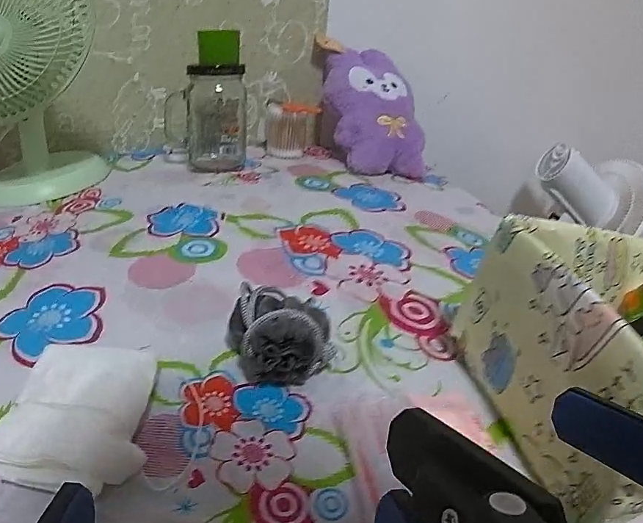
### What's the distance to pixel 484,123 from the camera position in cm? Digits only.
81.6

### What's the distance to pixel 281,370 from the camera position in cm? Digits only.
23.1

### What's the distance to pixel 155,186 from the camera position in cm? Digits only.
51.1

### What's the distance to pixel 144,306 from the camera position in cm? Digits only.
29.3

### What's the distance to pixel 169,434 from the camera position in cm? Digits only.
20.1

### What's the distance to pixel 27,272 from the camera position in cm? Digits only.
32.1

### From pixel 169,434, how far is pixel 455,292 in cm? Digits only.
25.6

